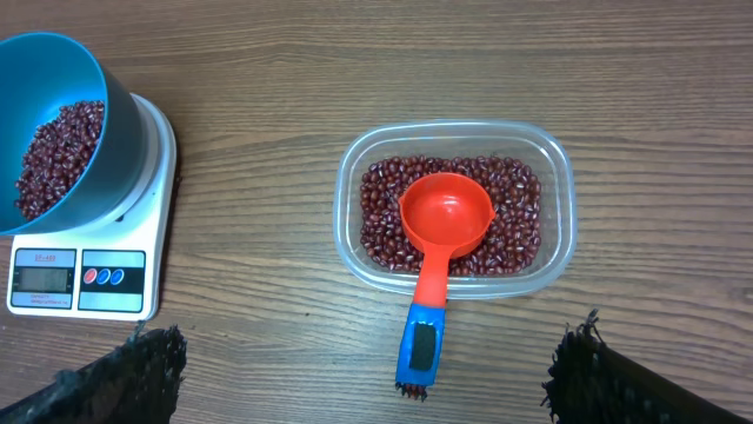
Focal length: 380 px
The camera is 33 centimetres above the table.
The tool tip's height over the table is 23 centimetres.
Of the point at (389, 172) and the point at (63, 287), the point at (63, 287) is lower.
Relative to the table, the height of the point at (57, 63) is 8 centimetres.
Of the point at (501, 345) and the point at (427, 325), the point at (501, 345) is lower.
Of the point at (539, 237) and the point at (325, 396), the point at (539, 237) is higher.
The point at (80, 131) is 5 centimetres above the table.
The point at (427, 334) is 9 centimetres above the table.
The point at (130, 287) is 2 centimetres above the table.
